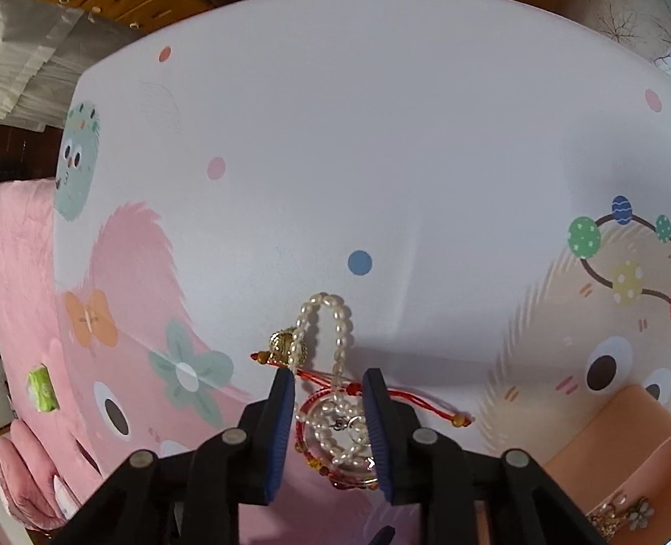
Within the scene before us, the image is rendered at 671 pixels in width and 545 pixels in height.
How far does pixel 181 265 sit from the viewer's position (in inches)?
6.54

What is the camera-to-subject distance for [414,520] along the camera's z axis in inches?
5.53

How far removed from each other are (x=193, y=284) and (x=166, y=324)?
40 millimetres

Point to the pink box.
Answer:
[633, 429]

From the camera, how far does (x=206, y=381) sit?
0.567ft

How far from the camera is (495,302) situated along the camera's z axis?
0.116 m

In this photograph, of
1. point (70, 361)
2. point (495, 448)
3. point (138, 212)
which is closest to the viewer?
point (495, 448)

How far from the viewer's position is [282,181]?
139 millimetres

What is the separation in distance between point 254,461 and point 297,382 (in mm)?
80

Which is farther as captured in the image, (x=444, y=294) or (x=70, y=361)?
(x=70, y=361)

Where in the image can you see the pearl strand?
[340, 348]

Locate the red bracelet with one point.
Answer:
[408,399]

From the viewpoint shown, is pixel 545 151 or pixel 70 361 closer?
pixel 545 151

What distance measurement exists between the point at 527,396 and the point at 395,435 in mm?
80

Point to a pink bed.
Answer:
[16, 261]

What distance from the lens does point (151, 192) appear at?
6.64 inches

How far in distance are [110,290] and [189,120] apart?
14.3 centimetres

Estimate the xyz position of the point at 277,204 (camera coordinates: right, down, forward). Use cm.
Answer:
(-2.7, -3.2, 14.1)

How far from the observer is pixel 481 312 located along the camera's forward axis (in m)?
0.119

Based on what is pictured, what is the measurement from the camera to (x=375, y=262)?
0.131 meters

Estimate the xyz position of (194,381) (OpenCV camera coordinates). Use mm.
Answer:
(-90, 69, 177)
